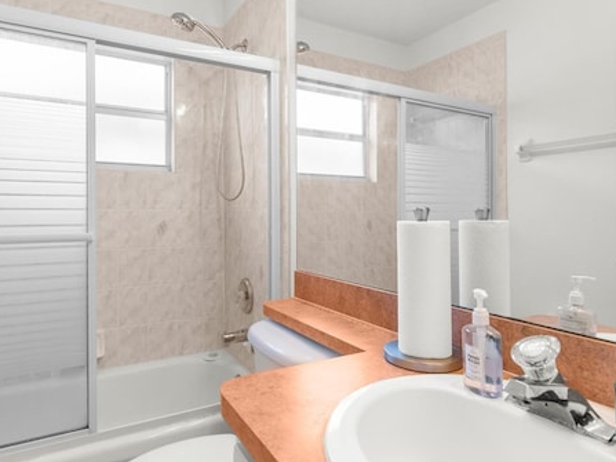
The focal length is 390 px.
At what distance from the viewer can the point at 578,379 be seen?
2.28ft

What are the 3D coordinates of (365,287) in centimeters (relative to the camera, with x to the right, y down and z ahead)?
(17, 17, 121)

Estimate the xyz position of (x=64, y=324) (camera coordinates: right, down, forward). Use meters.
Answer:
(-0.87, 0.33, 1.35)

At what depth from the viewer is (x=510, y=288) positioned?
842 millimetres

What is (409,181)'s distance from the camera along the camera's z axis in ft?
3.71

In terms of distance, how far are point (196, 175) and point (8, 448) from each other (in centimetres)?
159

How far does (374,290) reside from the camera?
1.17 m

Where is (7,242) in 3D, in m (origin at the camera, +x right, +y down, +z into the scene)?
(-0.99, 0.04, 1.25)

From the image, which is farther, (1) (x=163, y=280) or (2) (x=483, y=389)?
(1) (x=163, y=280)

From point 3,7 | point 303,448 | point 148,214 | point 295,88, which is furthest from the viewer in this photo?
point 148,214

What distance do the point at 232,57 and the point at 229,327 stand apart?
1.57 meters

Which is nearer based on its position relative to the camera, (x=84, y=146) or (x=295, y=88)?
(x=84, y=146)

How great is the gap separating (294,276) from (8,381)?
1063 mm

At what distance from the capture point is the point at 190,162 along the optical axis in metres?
2.39

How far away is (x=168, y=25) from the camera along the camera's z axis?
2267mm

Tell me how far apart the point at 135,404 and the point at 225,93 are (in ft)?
6.20

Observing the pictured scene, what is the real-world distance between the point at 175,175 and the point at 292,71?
3.52 ft

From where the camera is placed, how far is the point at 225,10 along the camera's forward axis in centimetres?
242

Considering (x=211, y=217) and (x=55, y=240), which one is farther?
(x=211, y=217)

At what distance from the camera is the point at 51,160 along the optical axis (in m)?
1.31

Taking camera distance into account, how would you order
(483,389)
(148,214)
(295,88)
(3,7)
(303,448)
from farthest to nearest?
(148,214) > (295,88) > (3,7) > (483,389) > (303,448)

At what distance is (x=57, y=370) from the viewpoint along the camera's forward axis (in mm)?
1354

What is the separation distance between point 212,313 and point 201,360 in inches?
11.2
